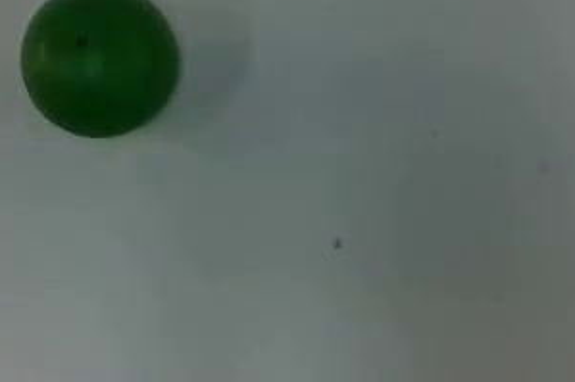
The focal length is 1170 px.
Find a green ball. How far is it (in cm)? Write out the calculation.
Position in the image: (99, 50)
Opposite edges: (22, 60), (177, 60)
Span in pixels = 177 - 22 = 155 px
Actual span ≈ 4.2 cm
Depth = focal length · actual span / span in pixels = 1170 · 4.2 / 155 = 31.7 cm
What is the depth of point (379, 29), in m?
0.35
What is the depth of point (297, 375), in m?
0.33
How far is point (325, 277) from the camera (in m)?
0.34
